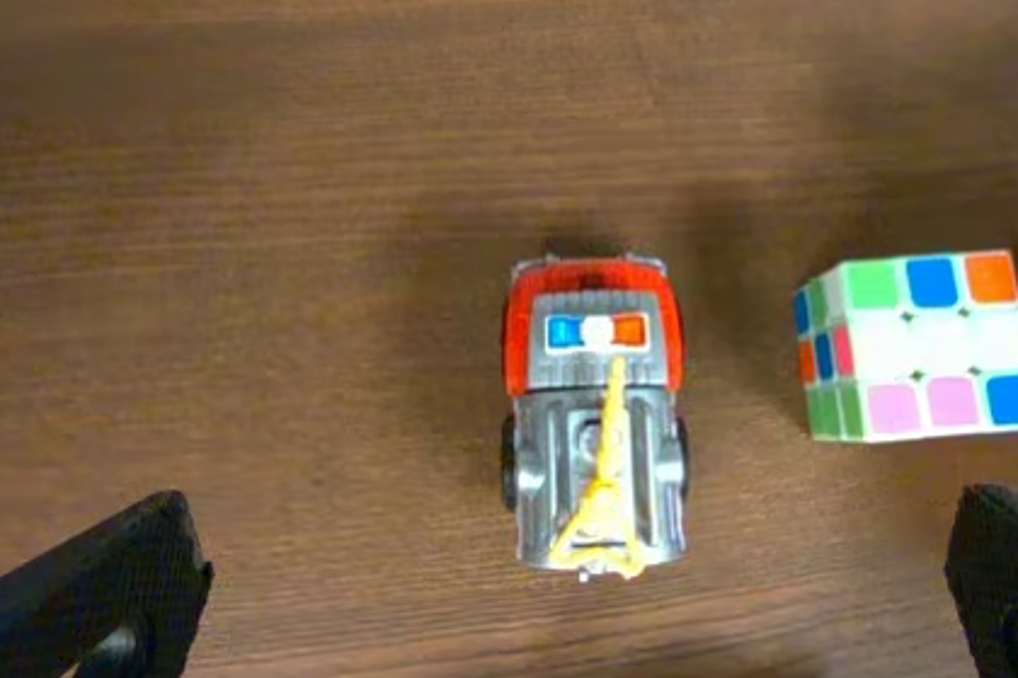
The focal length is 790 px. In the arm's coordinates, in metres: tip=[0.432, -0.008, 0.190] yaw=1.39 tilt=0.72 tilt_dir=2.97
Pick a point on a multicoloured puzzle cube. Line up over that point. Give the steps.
Multicoloured puzzle cube: pixel (919, 342)
Where the gripper would land: (580, 496)
Offset right in the picture: about 0.104 m
Offset up in the picture: about 0.047 m
Picture right, in the arm's axes = (cos(yaw), sin(yaw)) = (cos(1.39), sin(1.39)) = (0.180, 0.984)
Picture up, in the arm's axes = (-sin(yaw), cos(yaw)) = (-0.984, 0.180)
Move = offset right * picture right + offset up * picture up = 0.104 * (0.180, 0.984) + 0.047 * (-0.984, 0.180) = (-0.028, 0.111) m
New position = tip + move = (0.432, -0.008) + (-0.028, 0.111) = (0.404, 0.103) m
Length of the move = sqrt((-0.028)^2 + 0.111^2) = 0.114 m
Lined up already (within 0.02 m)? 0.114 >= 0.02, so no
